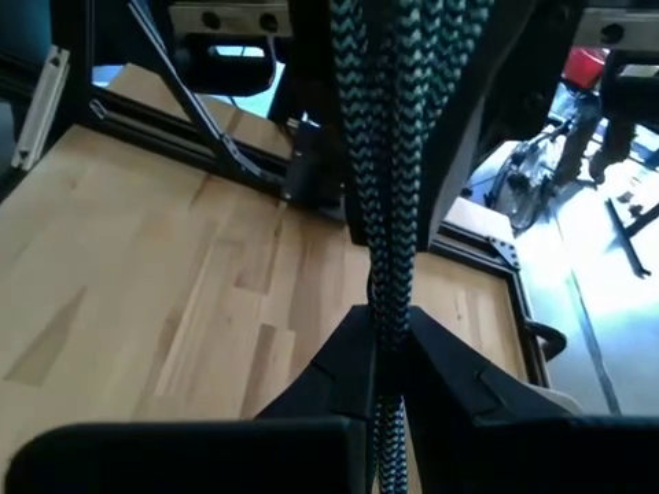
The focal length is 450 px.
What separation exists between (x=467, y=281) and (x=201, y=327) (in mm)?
442

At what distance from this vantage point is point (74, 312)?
47.0 centimetres

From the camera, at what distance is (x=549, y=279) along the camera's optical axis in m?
2.397

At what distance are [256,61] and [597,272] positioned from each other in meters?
3.004

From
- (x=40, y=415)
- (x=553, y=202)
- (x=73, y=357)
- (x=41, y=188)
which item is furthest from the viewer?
(x=553, y=202)

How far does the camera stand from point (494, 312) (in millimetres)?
717

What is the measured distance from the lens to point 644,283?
278.3 cm

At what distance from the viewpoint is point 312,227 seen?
682 mm

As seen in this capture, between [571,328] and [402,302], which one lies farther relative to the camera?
[571,328]

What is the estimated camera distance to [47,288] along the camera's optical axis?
1.555 feet

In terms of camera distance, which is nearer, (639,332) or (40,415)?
(40,415)

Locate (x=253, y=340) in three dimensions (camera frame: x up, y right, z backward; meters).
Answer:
(-0.110, -0.089, -0.526)

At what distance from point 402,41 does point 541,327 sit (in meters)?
0.707

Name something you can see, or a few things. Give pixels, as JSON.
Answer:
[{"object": "cable", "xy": [382, 179]}]

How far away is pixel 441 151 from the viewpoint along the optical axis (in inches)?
3.54

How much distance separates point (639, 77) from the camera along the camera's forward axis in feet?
0.461

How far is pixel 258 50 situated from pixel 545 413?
14.8 centimetres

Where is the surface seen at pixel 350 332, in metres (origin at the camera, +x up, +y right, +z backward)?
(-0.017, 0.004, -0.088)
